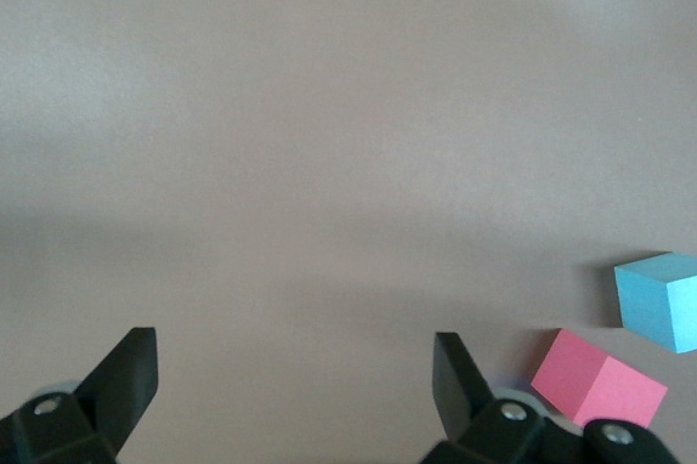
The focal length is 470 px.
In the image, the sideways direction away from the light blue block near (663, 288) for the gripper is left.
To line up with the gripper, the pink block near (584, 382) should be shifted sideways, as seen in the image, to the left.
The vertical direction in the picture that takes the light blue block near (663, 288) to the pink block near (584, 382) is down.
